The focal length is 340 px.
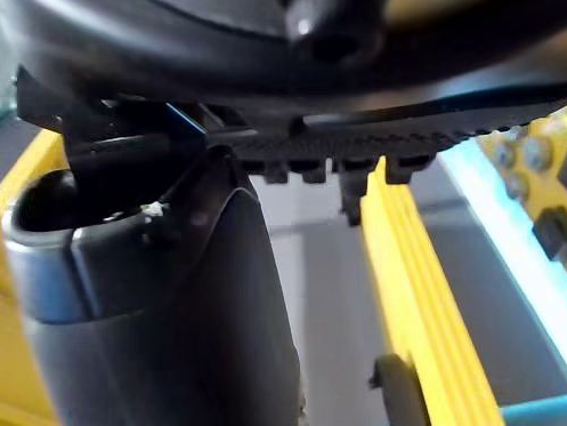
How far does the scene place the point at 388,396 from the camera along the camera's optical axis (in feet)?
1.251

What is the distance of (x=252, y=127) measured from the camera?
72mm

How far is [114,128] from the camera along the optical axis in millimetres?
69

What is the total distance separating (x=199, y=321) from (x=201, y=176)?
2.7cm

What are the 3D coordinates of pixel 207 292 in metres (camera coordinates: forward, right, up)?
(0.064, -0.014, -0.015)

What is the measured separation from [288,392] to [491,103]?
79 millimetres

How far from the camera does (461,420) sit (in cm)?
28.7

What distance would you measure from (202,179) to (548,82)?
0.065m

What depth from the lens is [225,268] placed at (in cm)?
7.0

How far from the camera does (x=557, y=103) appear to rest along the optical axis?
65mm

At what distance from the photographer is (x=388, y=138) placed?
7.3cm

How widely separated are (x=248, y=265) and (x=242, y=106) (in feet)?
0.111

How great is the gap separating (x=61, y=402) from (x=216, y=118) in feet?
0.197

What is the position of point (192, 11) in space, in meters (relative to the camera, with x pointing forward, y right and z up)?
(0.054, -0.014, 0.031)

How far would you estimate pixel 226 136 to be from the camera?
7.5 centimetres

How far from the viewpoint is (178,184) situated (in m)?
0.065

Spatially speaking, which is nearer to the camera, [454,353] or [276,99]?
[276,99]

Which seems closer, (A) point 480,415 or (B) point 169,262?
(B) point 169,262

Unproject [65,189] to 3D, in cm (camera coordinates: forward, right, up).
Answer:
(7.1, -4.3, 0.5)

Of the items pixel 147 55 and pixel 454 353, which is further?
pixel 454 353

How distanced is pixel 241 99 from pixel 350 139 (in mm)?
27
